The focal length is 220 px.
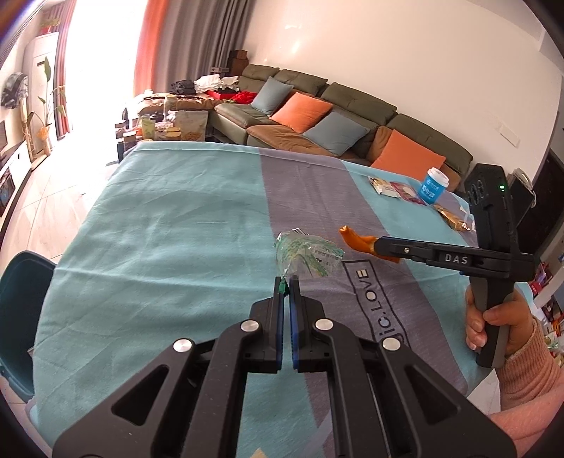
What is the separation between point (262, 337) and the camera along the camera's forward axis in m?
0.072

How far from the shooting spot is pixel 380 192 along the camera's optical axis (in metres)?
0.343

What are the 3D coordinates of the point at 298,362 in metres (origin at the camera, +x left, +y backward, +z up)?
(-0.004, -0.062, -0.045)

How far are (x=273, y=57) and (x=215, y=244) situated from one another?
287.2 centimetres

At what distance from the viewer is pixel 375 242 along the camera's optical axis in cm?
19.0

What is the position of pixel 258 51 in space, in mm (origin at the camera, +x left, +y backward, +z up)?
(381, -2251, 2411)

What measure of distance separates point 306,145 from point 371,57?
1.082 meters

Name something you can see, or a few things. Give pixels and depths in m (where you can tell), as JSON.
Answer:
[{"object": "table", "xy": [159, 226], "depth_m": 0.166}, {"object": "clear wrapper", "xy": [307, 254]}]

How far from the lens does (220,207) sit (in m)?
0.208

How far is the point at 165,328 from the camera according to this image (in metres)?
0.107

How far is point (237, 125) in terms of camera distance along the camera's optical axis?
1571mm

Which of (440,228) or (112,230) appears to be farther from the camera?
(440,228)

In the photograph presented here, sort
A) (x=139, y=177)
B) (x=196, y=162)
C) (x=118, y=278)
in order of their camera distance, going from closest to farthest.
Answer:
1. (x=118, y=278)
2. (x=139, y=177)
3. (x=196, y=162)

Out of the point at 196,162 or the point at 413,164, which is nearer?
the point at 196,162

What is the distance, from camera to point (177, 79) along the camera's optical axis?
2.281 meters

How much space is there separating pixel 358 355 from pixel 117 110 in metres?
3.599

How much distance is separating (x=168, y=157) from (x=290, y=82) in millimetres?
1978

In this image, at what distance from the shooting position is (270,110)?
5.753ft
